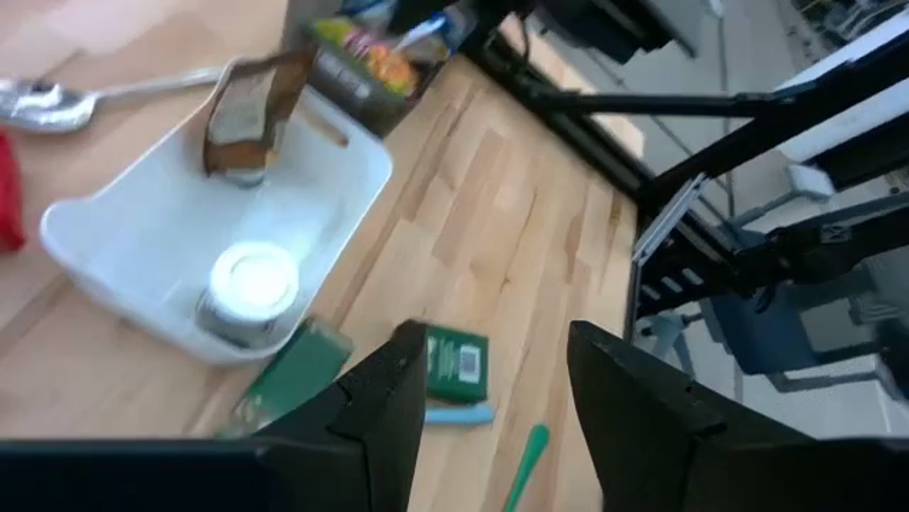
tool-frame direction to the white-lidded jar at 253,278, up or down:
down
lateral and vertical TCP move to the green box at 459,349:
1.0 centimeters left, 15.3 centimeters down
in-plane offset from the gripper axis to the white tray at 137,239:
23.5 centimeters left, 3.9 centimeters down
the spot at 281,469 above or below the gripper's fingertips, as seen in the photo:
below
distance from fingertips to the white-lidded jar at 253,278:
18.1 centimeters
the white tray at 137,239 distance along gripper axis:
20.6 centimeters
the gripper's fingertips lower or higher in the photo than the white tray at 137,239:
lower
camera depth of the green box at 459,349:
40.0 centimeters
